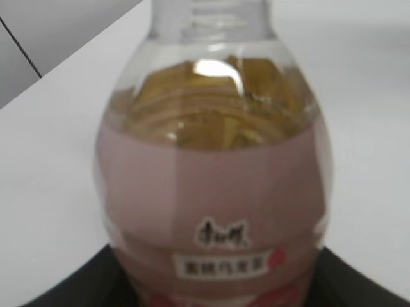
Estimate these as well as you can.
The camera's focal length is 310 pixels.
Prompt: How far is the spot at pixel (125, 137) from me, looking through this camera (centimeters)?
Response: 34.4 cm.

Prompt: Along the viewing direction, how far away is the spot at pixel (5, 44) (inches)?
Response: About 19.3 in from the camera.

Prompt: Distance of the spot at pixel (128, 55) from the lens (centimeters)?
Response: Roughly 48.0 cm.

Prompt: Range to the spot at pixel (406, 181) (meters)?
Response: The spot at pixel (406, 181) sits about 0.241 m away.

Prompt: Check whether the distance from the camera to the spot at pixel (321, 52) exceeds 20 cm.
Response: Yes

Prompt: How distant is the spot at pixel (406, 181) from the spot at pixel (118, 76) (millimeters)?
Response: Around 361 mm, point to point.

